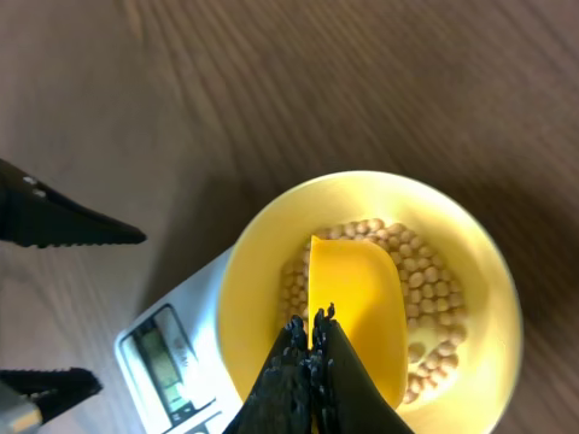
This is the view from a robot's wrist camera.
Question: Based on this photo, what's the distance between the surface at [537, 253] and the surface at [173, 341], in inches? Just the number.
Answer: 8.7

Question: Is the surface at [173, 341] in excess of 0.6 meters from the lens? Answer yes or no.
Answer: No.

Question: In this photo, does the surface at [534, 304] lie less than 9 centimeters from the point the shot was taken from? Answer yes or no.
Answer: No.

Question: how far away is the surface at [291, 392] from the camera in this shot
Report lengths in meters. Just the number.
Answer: 0.067

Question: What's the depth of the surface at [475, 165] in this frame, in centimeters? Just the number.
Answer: 22.6

